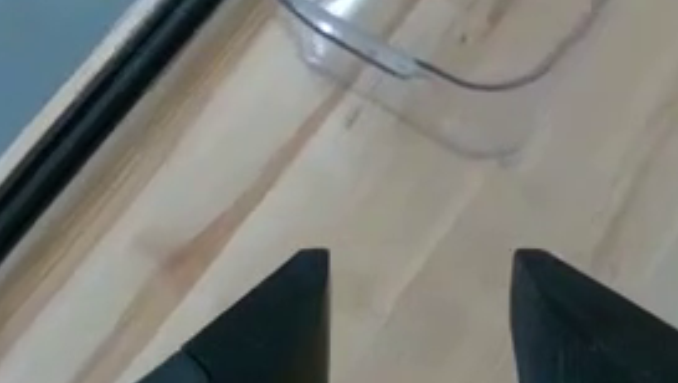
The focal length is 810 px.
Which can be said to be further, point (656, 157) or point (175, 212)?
point (175, 212)

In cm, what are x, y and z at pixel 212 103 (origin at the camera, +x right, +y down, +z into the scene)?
(-7.0, -4.9, 44.6)

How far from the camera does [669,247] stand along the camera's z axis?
0.38 metres

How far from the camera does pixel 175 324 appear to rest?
41.0 centimetres

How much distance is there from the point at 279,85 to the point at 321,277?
1.161 ft

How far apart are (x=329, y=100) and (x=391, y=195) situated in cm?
6.4

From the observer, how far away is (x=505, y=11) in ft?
1.43

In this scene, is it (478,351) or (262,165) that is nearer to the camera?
(478,351)

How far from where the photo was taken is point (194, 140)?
1.446ft

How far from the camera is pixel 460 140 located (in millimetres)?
415

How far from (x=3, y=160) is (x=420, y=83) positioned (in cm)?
23.5

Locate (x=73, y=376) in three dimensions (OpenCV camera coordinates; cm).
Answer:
(-13.3, 9.2, 41.0)

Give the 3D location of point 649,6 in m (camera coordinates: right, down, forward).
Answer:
(0.166, -0.099, 0.422)

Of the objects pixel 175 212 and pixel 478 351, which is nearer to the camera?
pixel 478 351

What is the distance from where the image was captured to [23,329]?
423 millimetres

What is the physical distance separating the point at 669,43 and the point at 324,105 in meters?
0.18

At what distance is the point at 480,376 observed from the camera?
0.38 meters

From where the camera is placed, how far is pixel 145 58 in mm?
448

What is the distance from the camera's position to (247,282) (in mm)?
411

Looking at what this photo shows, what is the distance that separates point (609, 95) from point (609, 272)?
9.3cm

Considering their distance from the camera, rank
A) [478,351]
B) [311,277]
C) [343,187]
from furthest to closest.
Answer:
1. [343,187]
2. [478,351]
3. [311,277]

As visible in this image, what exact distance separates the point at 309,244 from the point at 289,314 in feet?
1.08

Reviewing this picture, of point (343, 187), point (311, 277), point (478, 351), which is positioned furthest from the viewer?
point (343, 187)
